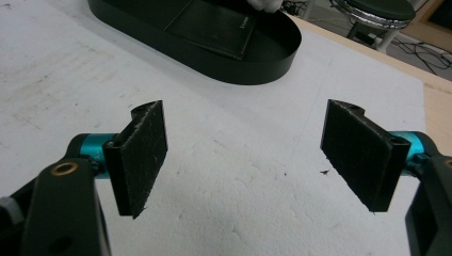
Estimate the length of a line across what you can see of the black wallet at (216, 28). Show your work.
Real size: about 10.3 cm
Endpoints: (177, 16), (249, 39)
Size in the image = sqrt((249 - 177)^2 + (39 - 16)^2) = 76 px
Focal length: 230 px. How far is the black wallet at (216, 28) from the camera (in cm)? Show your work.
Depth = focal length * real size / size in the image = 230 * 10.3 / 76 = 31.2 cm
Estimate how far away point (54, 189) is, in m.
0.059
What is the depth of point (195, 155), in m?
0.191
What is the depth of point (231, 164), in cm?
19.1
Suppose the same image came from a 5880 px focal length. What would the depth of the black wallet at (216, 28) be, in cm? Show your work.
Depth = focal length * real size / size in the image = 5880 * 10.3 / 76 = 796.9 cm
